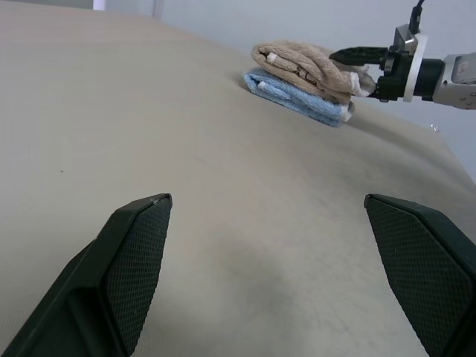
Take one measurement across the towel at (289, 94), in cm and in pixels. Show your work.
Physical size ≈ 16.9 cm
Edges: (244, 77), (350, 117)
Apparent size = √((350 − 244)² + (117 − 77)²) = 113 px
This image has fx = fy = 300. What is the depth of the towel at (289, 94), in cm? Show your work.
Depth = focal length × physical size / apparent size = 300 × 16.9 / 113 = 44.9 cm
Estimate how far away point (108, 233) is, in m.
0.07
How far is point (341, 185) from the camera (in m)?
0.28
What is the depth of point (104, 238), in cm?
6.8
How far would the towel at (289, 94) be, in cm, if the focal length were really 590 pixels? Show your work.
Depth = focal length × physical size / apparent size = 590 × 16.9 / 113 = 88.2 cm
